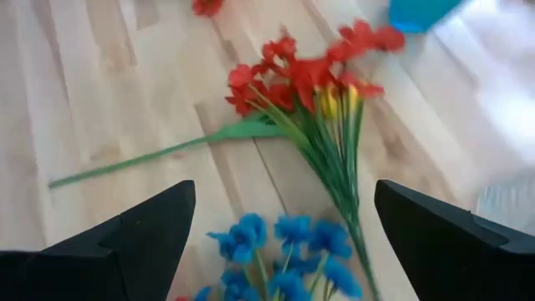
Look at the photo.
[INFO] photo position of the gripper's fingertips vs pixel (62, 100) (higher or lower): lower
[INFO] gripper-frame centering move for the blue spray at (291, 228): right by 0.8cm; down by 8.0cm
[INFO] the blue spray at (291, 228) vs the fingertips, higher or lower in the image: lower
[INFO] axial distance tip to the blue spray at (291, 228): 8.5cm
